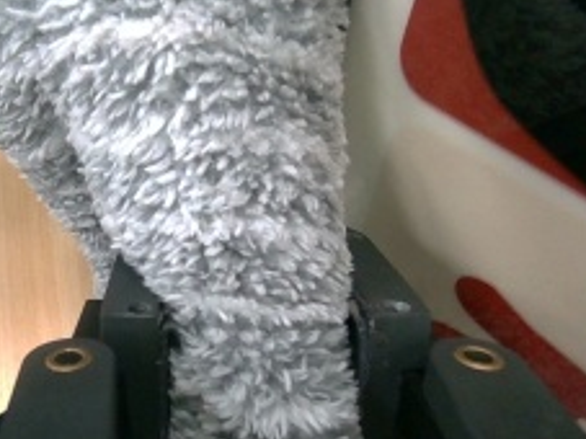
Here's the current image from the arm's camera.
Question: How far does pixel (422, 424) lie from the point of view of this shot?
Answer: 76mm.

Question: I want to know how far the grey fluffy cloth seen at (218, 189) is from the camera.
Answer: 79mm.

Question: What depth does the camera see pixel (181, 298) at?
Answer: 80mm.

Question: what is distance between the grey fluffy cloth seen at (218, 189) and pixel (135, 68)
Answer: 21mm.

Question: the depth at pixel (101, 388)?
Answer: 63mm.

